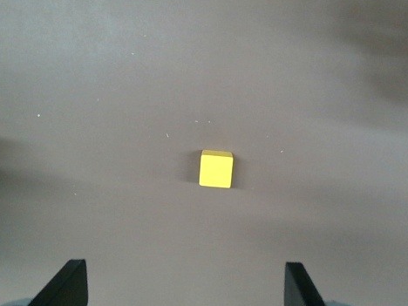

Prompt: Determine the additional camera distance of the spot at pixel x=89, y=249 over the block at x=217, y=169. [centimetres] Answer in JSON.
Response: {"value_cm": 8.7}

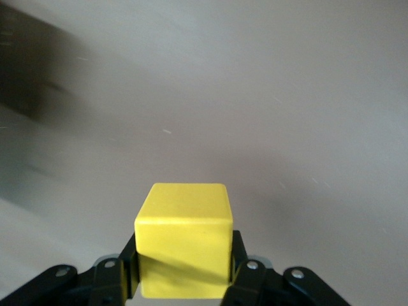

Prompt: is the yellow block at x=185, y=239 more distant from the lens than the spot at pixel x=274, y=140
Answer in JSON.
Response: {"value": false}

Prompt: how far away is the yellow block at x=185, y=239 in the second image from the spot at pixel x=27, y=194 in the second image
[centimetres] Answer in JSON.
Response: {"value_cm": 50.3}

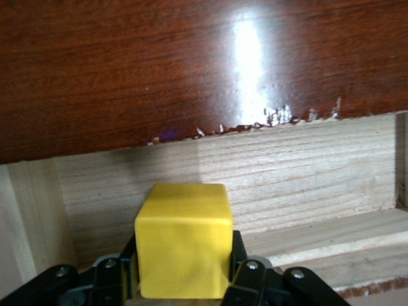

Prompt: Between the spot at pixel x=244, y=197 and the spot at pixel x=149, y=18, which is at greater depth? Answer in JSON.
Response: {"value": "spot at pixel x=244, y=197"}

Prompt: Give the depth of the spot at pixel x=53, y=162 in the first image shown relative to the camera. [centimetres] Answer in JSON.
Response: {"value_cm": 58.6}

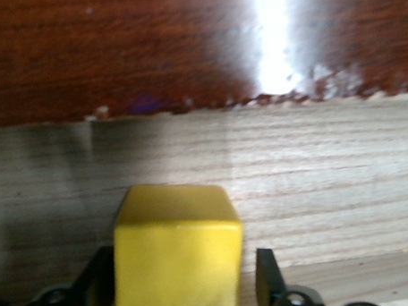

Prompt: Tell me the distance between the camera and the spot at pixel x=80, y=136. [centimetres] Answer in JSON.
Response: {"value_cm": 17.1}

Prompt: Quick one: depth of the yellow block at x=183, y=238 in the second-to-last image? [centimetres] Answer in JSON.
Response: {"value_cm": 13.0}

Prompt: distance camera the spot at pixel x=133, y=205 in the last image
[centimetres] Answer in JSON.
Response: {"value_cm": 14.9}

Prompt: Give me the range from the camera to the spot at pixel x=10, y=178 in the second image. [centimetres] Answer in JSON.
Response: {"value_cm": 48.8}

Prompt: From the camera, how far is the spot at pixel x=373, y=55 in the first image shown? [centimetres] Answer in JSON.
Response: {"value_cm": 52.9}

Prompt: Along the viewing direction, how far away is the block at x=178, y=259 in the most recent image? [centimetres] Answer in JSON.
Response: {"value_cm": 13.3}

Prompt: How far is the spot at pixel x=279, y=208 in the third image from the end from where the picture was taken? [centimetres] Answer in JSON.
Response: {"value_cm": 43.7}

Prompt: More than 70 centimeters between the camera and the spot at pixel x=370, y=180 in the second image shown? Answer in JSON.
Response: {"value": false}

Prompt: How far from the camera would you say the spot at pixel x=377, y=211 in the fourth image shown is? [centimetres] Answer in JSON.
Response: {"value_cm": 19.6}

